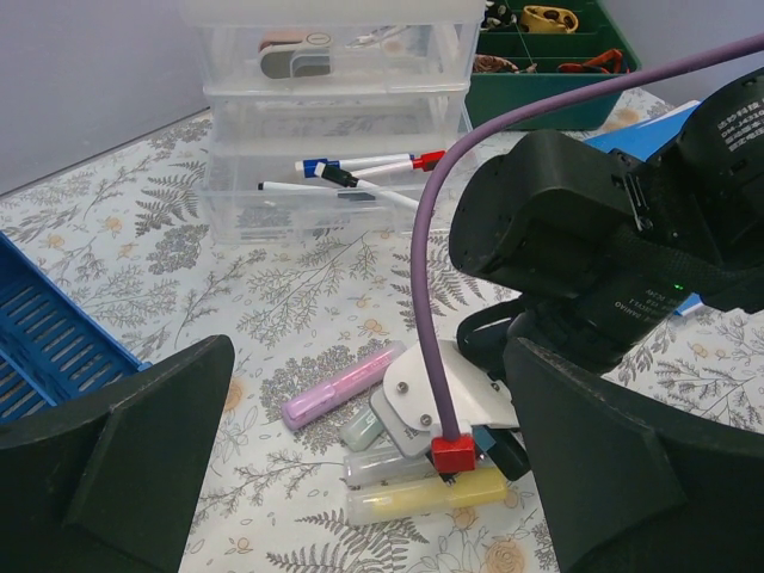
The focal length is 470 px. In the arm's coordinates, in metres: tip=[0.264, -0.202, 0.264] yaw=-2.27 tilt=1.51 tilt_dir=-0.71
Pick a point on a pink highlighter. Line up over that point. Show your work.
Pink highlighter: pixel (359, 376)
Where the gripper would land: (358, 509)
Error right in the image ≈ -0.001 m
Error up in the image ≈ 0.100 m
Image right, in the arm's axes = (cos(yaw), sin(yaw)) = (cos(-2.27), sin(-2.27)) = (-0.644, -0.765)
Image up, in the arm's axes = (-sin(yaw), cos(yaw)) = (0.765, -0.644)
Move = error right × image right + error up × image up = -0.001 × (-0.644, -0.765) + 0.100 × (0.765, -0.644) = (0.077, -0.064) m
Target = tip + move = (0.264, -0.202) + (0.077, -0.064) = (0.341, -0.266) m
Length of the move = √(0.077² + (-0.064)²) = 0.100 m
Already lined up (within 0.02 m)? 0.100 ≥ 0.02, so no
